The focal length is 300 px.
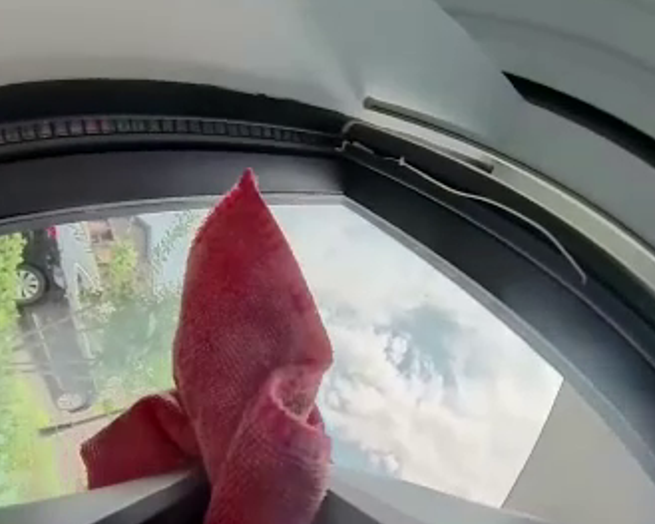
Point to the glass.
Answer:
[436, 377]

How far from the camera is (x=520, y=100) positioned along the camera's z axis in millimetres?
878

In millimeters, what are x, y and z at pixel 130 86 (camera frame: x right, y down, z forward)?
(-198, -197, 266)

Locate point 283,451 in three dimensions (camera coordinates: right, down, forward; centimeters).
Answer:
(-0.9, 4.2, 5.8)

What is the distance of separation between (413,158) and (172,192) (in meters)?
0.297

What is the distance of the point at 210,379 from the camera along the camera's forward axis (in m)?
0.074

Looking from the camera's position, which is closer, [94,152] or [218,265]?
[218,265]

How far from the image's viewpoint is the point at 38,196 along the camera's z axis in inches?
8.54

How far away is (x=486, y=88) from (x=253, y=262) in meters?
0.896

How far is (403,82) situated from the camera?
53.7 cm

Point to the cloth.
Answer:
(245, 397)

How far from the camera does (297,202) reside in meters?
0.462

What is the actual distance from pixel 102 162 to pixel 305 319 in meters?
0.303

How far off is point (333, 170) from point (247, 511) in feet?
1.522

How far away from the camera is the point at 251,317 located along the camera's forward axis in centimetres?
8.0

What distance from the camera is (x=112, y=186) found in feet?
0.882

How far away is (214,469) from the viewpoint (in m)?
0.063

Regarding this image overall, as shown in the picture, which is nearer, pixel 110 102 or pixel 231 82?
pixel 110 102

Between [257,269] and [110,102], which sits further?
[110,102]
